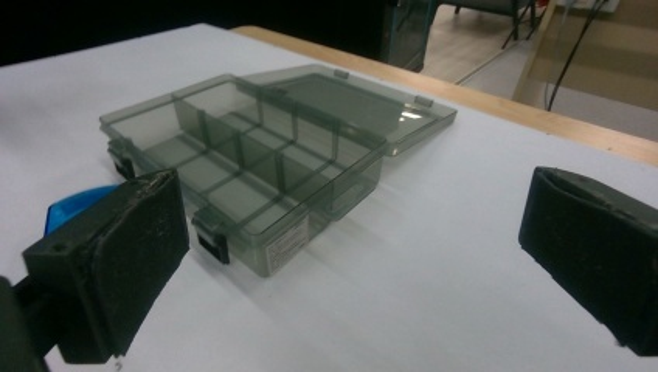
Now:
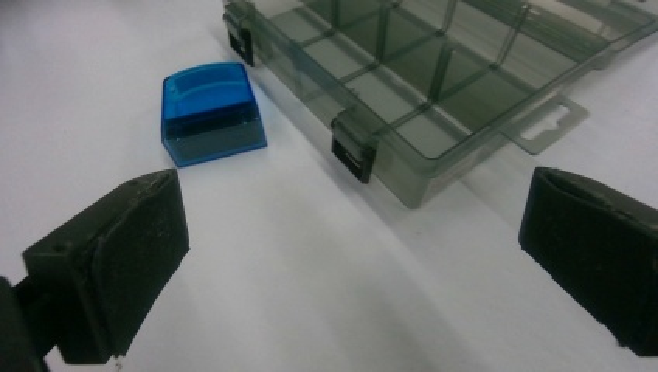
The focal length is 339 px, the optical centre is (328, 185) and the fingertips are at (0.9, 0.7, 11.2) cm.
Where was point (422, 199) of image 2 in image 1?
[269, 267]
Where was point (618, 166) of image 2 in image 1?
[417, 219]
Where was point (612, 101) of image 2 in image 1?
[415, 175]
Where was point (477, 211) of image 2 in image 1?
[318, 271]
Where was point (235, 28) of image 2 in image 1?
[117, 158]
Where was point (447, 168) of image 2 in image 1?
[277, 239]
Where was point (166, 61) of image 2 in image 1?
[55, 189]
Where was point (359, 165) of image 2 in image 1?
[214, 250]
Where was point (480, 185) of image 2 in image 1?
[320, 251]
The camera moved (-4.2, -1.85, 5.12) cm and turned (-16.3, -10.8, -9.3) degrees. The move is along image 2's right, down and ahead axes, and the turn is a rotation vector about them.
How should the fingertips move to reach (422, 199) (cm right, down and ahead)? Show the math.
Match in image 1: (269, 267)
Lens distortion: small
With the camera's turn undone = (269, 267) rotated by (16.3, 10.8, 9.3) degrees = (330, 164)
Disparity in x = 330 − 422 = -92 px
Pixels from centre = 330 − 328 = 2 px
Depth = (focal length × move right − pixels from centre × move ahead) / disparity = (339 × (-4.2) − 2 × 5.12) / (-92) = (-1423.8 − 10.24) / (-92) = -1434.04 / (-92) = 15.6 cm
Right of the camera = (x − centre x) × depth / focal length = (422 − 328) × 15.6 / 339 = 4.3 cm
Down from the camera = (y − centre y) × depth / focal length = (199 − 185) × 15.6 / 339 = 0.6 cm
From the fingertips = (right, down, depth) − fingertips = (4.3, 0.6, 15.6) − (0.9, 0.7, 11.2) = (3.4, -0.1, 4.4) cm
Between the fingers? no
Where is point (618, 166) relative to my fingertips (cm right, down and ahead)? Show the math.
Match in image 1: (417, 219)
Lens distortion: small
With the camera's turn undone = (417, 219) rotated by (16.3, 10.8, 9.3) degrees = (491, 142)
Disparity in x = 491 − 618 = -127 px
Pixels from centre = 491 − 328 = 163 px
Depth = (focal length × move right − pixels from centre × move ahead) / disparity = (339 × (-4.2) − 163 × 5.12) / (-127) = (-1423.8 − 834.56) / (-127) = -2258.36 / (-127) = 17.8 cm
Right of the camera ≈ 15.4 cm
Down from the camera ≈ -1.0 cm
From the fingertips = (right, down, depth) − fingertips = (15.4, -1.0, 17.8) − (0.9, 0.7, 11.2) = (14.5, -1.7, 6.6) cm
Between the fingers? no
